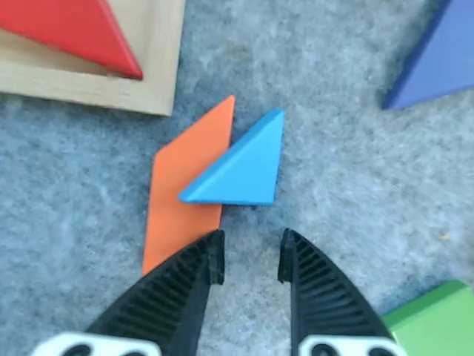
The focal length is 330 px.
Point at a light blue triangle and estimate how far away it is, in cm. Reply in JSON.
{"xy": [241, 174], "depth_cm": 10.9}
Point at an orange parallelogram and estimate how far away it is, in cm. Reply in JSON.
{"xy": [189, 159], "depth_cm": 11.5}
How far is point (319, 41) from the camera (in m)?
0.120
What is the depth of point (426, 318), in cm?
12.4
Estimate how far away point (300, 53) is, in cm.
12.0
